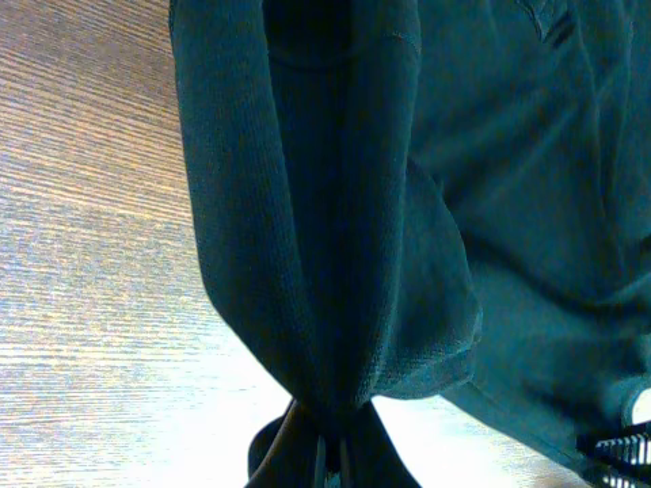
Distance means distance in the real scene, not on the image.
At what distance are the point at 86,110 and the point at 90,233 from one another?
0.164ft

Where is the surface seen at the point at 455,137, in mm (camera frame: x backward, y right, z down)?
(-256, 76, -62)

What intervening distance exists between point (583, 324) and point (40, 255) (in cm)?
37.3

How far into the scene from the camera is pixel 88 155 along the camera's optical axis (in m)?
0.181

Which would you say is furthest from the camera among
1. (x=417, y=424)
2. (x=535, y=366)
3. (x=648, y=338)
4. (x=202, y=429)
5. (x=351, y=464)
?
(x=648, y=338)

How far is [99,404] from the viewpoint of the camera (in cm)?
20.3

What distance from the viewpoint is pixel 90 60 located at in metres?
0.174

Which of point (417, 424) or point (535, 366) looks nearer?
point (417, 424)

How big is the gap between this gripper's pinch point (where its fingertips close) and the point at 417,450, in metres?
0.245

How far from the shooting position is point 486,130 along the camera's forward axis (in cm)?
26.5

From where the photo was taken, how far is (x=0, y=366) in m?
0.183

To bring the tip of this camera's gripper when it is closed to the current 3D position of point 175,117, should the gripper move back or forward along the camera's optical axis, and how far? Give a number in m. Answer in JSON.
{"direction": "forward", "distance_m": 0.097}

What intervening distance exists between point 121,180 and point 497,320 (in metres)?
0.252

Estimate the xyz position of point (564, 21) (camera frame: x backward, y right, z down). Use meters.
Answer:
(-0.272, 0.152, -0.142)

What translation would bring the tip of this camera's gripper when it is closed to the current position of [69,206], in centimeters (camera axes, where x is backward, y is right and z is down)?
(-8.6, -10.6, -4.9)

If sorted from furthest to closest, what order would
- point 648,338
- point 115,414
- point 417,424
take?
1. point 648,338
2. point 417,424
3. point 115,414

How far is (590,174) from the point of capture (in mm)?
320

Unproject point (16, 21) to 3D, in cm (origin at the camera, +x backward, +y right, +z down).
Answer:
(-16.2, -11.2, -8.1)

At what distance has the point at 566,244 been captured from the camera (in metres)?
0.324

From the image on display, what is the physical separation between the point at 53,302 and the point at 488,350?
26.7 cm

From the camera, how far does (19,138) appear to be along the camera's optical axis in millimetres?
170

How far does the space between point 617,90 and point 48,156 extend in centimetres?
35.6

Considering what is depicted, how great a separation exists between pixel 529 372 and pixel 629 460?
0.106 meters

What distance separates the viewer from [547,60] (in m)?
0.274

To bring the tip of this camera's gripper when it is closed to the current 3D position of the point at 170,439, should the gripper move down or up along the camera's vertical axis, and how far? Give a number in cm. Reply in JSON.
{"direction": "down", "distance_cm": 6.4}

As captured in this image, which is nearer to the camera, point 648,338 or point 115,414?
point 115,414

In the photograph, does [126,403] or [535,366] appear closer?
[126,403]
